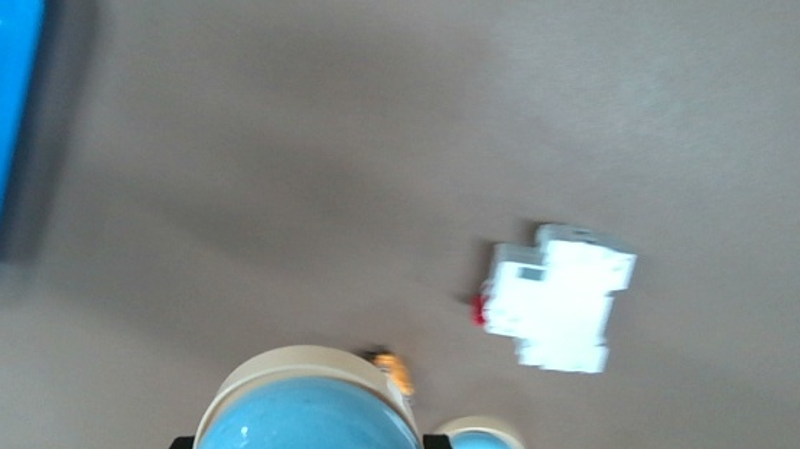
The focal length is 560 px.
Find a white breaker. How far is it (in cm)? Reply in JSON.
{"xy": [549, 299], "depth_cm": 30.8}
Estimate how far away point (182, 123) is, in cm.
35.1
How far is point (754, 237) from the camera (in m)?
0.310
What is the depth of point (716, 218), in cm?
31.1
